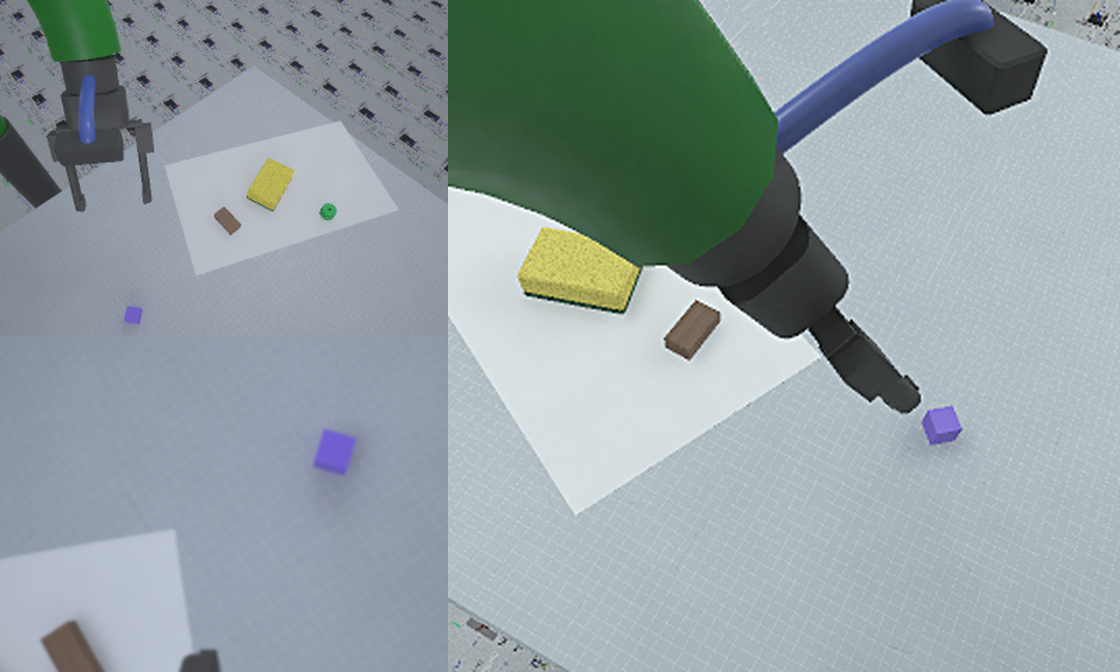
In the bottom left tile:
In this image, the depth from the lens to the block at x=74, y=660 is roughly 351mm.
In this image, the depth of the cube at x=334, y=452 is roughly 341mm.
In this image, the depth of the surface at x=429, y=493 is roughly 351mm.
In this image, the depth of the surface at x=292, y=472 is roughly 366mm.
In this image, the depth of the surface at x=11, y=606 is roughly 380mm.
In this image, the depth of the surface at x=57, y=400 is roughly 398mm.
